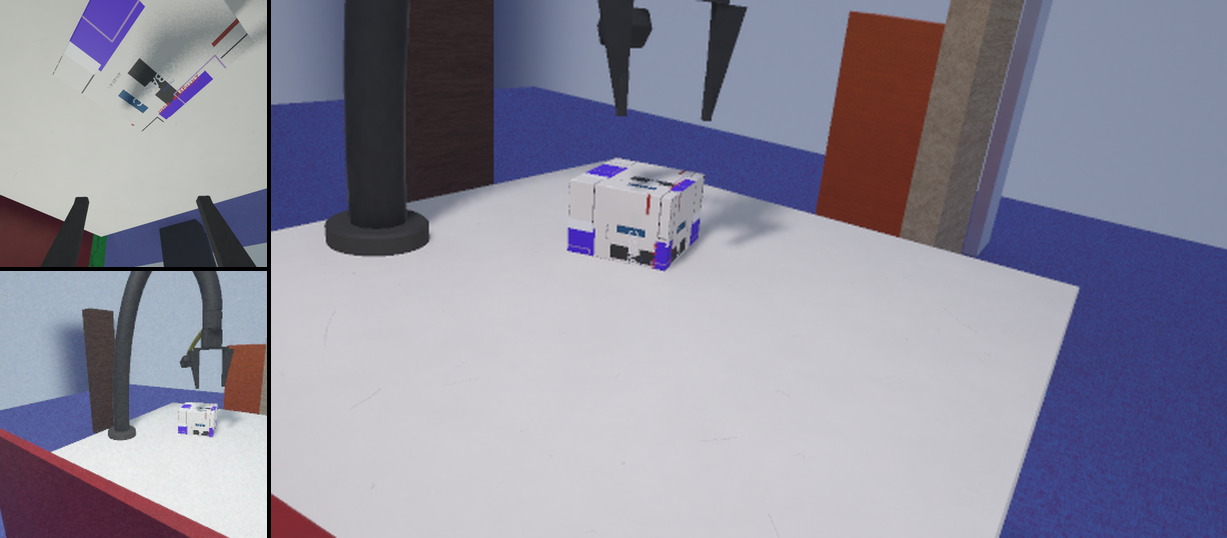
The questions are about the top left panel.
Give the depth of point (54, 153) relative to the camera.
Point (54, 153) sits about 30.3 centimetres away.
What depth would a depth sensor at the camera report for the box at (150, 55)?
That's 12.4 centimetres.
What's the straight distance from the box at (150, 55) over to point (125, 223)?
About 51.4 centimetres.
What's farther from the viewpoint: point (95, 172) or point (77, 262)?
I think point (77, 262).
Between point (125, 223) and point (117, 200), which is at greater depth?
Point (125, 223) lies farther out.
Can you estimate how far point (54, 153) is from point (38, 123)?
Just about 6.9 centimetres.
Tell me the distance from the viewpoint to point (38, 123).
25.8 centimetres.
